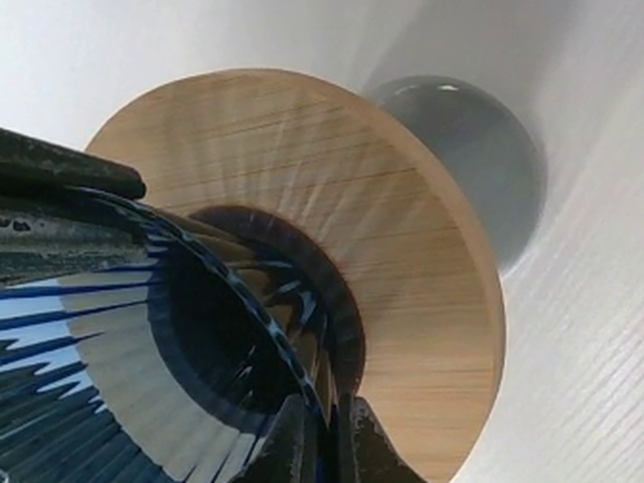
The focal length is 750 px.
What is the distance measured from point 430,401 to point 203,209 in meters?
0.070

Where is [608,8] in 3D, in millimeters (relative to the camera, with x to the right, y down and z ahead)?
(96, -77, 257)

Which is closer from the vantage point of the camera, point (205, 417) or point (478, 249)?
point (478, 249)

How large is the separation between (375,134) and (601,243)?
0.510 ft

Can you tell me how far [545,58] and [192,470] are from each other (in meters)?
0.185

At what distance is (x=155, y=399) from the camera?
0.193 metres

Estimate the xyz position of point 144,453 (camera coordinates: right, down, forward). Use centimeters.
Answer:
(-4.6, 5.5, 19.1)

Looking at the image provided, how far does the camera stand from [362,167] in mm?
159

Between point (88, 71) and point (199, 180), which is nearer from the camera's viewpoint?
point (199, 180)

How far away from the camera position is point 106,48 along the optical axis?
351mm

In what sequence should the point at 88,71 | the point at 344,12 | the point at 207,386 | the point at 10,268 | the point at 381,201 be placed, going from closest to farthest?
the point at 10,268 → the point at 381,201 → the point at 207,386 → the point at 344,12 → the point at 88,71

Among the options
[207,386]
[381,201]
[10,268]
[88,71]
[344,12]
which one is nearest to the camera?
[10,268]

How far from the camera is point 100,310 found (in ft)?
0.610

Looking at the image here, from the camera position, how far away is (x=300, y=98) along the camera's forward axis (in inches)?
6.37

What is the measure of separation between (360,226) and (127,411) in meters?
0.081

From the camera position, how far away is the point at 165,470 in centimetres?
19.1

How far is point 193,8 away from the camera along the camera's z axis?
32.5cm

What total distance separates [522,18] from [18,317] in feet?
0.640

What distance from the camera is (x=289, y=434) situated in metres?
0.115

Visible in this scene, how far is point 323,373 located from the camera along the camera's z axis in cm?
14.9

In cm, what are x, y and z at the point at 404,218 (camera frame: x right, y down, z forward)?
(1.7, -0.5, 15.9)

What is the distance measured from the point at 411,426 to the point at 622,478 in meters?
0.176

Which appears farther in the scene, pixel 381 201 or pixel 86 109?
pixel 86 109
